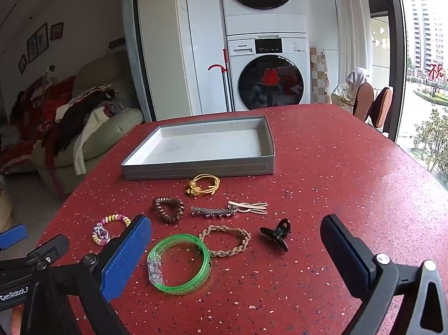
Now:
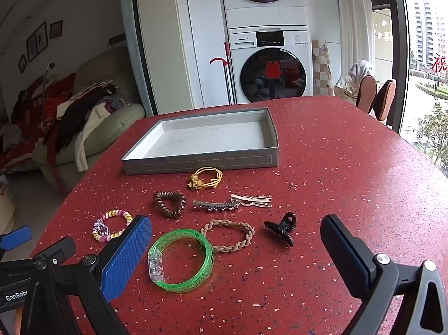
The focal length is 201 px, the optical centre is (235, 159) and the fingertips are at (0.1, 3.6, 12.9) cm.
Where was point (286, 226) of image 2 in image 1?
[281, 232]
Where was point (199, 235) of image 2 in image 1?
[197, 240]
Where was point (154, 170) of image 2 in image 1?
[153, 176]
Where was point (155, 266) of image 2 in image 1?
[154, 269]
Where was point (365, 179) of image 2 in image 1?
[359, 186]
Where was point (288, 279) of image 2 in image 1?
[283, 283]
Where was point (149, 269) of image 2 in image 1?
[149, 272]
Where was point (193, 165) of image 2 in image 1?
[191, 172]
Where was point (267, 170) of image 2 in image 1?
[263, 178]
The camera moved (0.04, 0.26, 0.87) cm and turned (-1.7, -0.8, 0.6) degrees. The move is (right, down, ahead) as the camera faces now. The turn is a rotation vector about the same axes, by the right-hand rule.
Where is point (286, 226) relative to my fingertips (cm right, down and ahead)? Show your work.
Match in image 1: (281, 232)
Lens distortion: small
Corrected for the turn = (281, 232) rotated by (1.7, 0.8, -0.6) degrees = (284, 225)
Shift in x = 284 - 286 = -2 px, too small to triangulate
Estimated depth ≈ 20.0 cm
Right of the camera ≈ 5.5 cm
Down from the camera ≈ 7.1 cm
Offset = (right, down, depth) - fingertips = (5.5, 7.1, 20.0) - (0.1, 3.6, 12.9) = (5.4, 3.5, 7.1) cm
Would closing now pinch that exact spot? no
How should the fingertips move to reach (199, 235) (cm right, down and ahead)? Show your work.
Match in image 1: (197, 240)
Lens distortion: small
Corrected for the turn = (197, 240) rotated by (1.7, 0.8, -0.6) degrees = (201, 233)
Shift in x = 201 - 199 = 2 px, too small to triangulate
Estimated depth ≈ 19.9 cm
Right of the camera ≈ -3.8 cm
Down from the camera ≈ 8.0 cm
Offset = (right, down, depth) - fingertips = (-3.8, 8.0, 19.9) - (0.1, 3.6, 12.9) = (-3.9, 4.4, 7.0) cm
Would closing now pinch that exact spot? no
